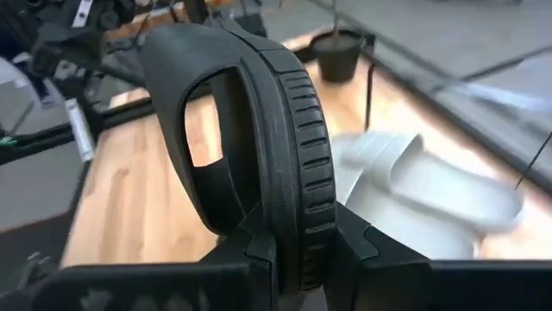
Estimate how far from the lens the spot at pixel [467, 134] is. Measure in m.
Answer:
Approximately 0.482 meters.
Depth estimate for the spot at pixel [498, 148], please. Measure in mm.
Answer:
Around 437 millimeters.
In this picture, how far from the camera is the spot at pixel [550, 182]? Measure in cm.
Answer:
38.0 centimeters or so.
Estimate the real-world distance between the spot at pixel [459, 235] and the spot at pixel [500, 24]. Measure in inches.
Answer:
About 114.6 inches.
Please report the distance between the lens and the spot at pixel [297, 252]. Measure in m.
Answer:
Roughly 0.077 meters.
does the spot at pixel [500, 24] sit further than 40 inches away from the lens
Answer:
yes
